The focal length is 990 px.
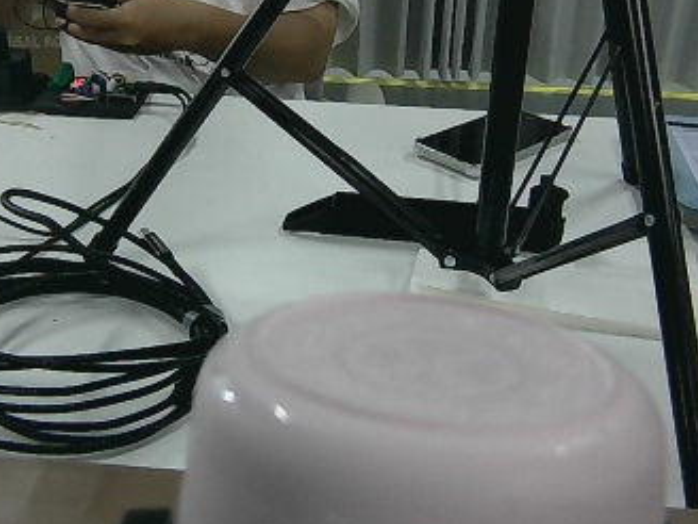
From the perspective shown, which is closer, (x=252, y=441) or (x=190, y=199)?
(x=252, y=441)

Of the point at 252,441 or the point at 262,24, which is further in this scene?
the point at 262,24

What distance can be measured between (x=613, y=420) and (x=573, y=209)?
765 millimetres

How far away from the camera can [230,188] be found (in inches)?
34.33

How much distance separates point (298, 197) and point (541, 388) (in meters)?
0.747

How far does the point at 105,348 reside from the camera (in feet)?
2.123

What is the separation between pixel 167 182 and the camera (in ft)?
2.870

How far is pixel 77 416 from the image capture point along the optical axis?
22.69 inches

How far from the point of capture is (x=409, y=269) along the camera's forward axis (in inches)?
29.88

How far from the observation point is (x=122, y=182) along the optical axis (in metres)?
0.870

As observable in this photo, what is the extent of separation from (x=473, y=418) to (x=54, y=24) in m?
1.333

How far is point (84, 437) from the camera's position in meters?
0.557

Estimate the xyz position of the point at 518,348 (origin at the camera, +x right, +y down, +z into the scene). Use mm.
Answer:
(22, 11, 130)

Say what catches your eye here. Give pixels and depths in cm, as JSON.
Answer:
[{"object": "pink cup", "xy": [416, 503], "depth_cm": 10.4}]

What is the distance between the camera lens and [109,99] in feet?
3.329

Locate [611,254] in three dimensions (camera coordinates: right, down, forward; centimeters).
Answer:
(20.3, -0.6, 77.7)

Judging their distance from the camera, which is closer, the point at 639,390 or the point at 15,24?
the point at 639,390

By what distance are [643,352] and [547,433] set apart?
588 millimetres
